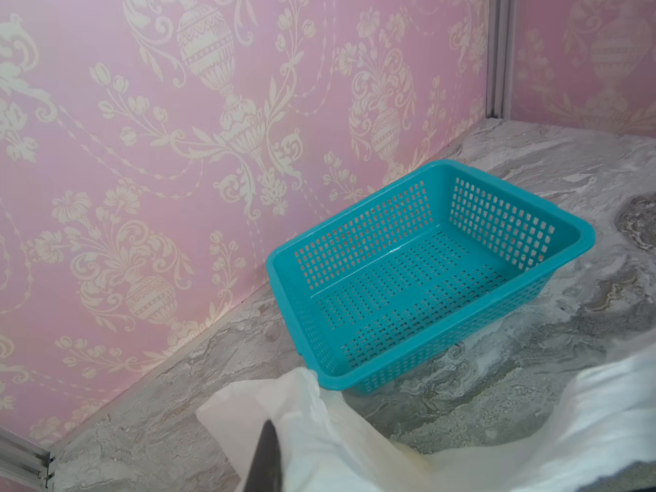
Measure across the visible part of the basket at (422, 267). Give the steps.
Physical span ≈ 36.9 cm
Edges: (292, 337), (542, 198)
Span in the image = sqrt((542 - 292)^2 + (337 - 198)^2) = 286 px
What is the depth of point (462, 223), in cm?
55.4
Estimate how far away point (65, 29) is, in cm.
38.9
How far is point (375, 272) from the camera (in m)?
0.577
